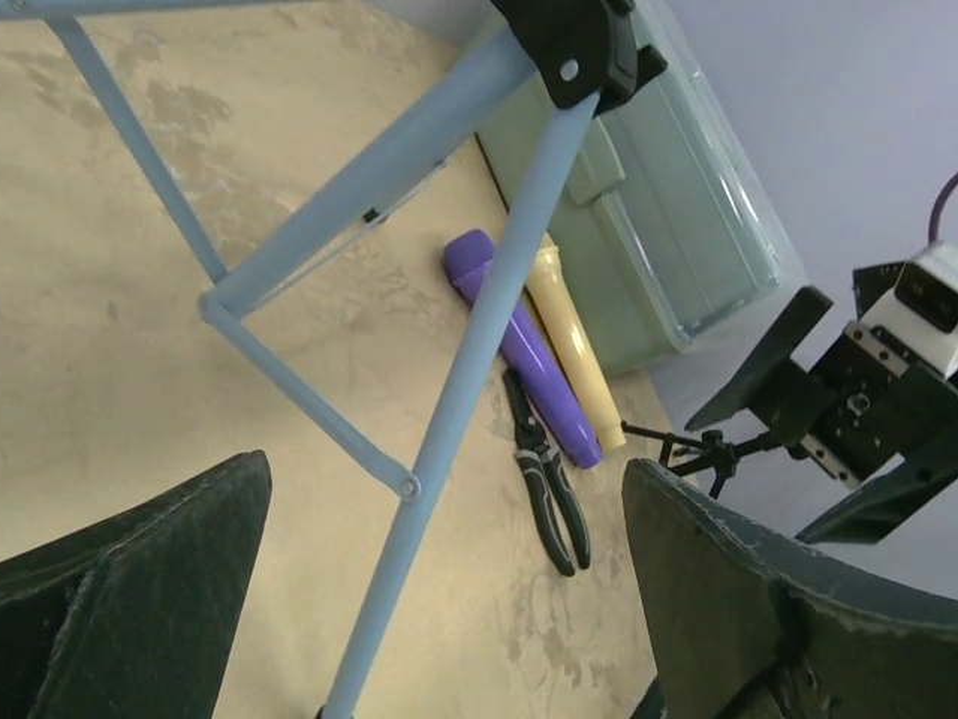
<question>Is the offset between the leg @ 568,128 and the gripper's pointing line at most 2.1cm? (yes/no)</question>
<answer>No</answer>
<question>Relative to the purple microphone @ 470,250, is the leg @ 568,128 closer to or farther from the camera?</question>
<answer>Closer</answer>
